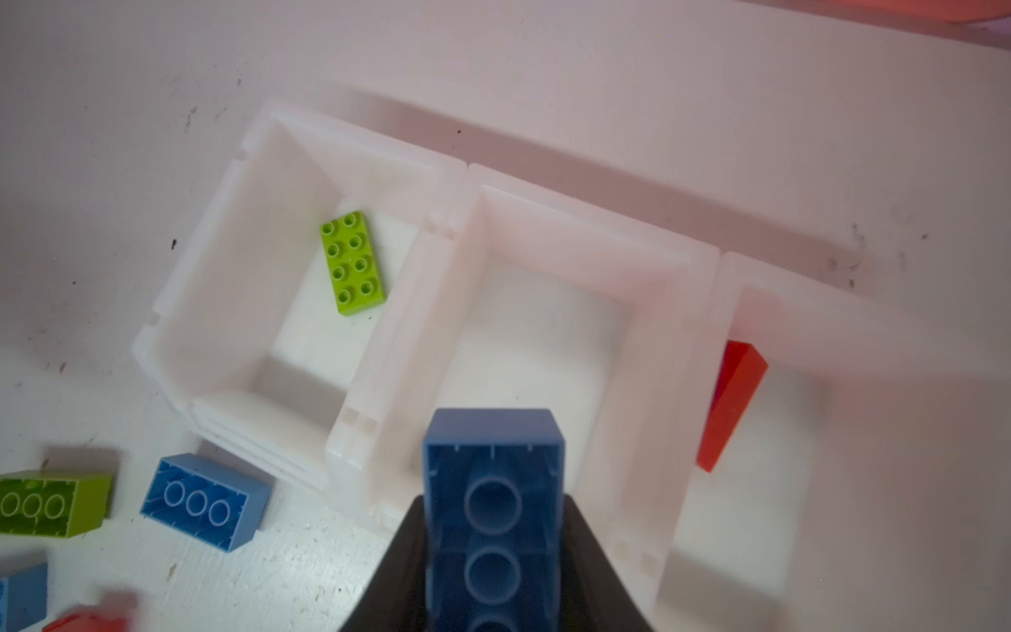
Along its longest axis, the green brick at (x=353, y=262) measures 3 inches.
Of the red brick at (x=731, y=404) and the green brick at (x=353, y=262), the one in front from the camera's view is the red brick.
Taking depth into account, the blue brick at (x=494, y=481) and the red brick at (x=731, y=404) are 7 inches apart.
